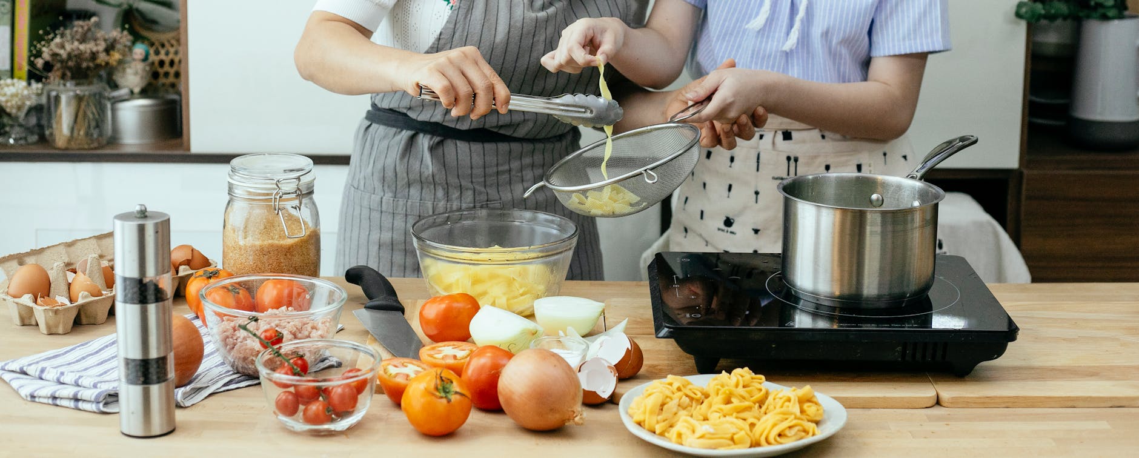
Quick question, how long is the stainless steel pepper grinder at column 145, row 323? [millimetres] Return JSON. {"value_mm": 214}
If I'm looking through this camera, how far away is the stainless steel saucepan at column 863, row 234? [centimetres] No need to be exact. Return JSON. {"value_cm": 149}
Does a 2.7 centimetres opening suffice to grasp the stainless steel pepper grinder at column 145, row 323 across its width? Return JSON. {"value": false}
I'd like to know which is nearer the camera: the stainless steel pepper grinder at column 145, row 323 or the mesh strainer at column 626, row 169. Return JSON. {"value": "stainless steel pepper grinder"}
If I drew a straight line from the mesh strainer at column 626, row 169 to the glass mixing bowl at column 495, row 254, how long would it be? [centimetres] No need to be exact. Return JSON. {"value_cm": 31}
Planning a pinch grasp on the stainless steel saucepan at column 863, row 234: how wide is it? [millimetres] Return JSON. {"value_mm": 153}
